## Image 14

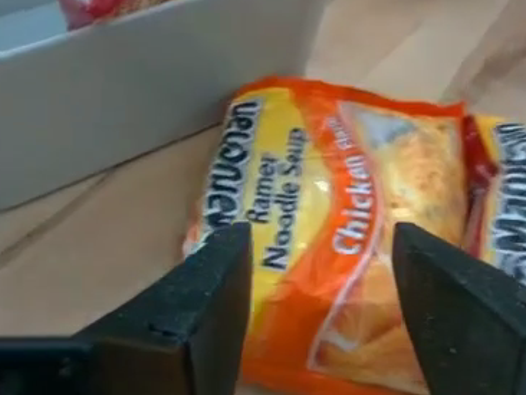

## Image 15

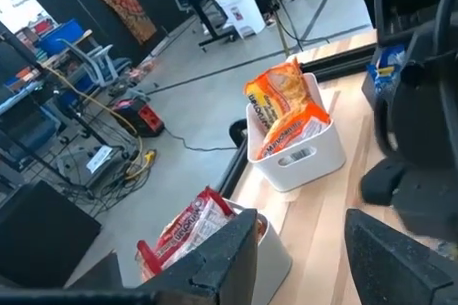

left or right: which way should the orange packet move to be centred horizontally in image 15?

left

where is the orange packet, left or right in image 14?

right

